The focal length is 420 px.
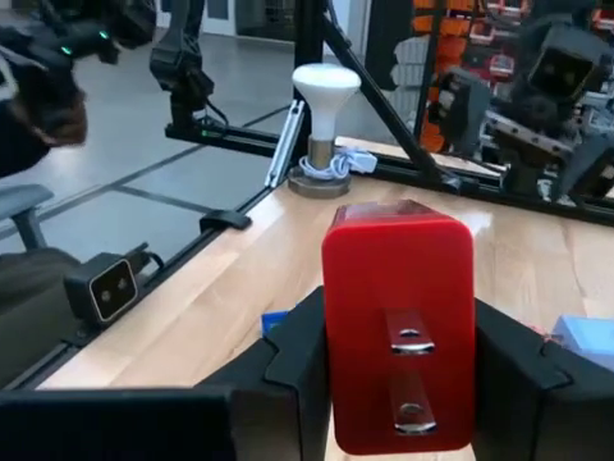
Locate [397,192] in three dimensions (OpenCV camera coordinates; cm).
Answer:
(14.3, -5.9, 64.1)

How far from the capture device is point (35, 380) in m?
0.33

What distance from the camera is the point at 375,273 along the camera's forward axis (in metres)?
0.07

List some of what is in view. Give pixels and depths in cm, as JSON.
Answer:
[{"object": "red block", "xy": [397, 325], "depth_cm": 7.2}]

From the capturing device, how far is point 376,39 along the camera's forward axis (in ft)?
12.71

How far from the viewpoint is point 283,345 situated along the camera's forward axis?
0.238 feet

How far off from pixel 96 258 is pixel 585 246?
572 millimetres

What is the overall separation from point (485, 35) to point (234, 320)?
2.35 meters

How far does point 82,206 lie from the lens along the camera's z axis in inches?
93.88

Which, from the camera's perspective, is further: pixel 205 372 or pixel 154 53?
pixel 154 53

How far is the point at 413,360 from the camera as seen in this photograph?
76 mm

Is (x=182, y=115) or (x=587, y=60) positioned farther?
(x=182, y=115)

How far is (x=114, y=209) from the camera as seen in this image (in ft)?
7.77

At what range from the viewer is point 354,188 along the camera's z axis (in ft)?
2.13

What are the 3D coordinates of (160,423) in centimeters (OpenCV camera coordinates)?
(-1.2, 1.7, 3.7)

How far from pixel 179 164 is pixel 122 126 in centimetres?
102.8

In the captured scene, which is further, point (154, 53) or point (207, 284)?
point (154, 53)

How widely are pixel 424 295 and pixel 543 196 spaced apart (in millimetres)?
633
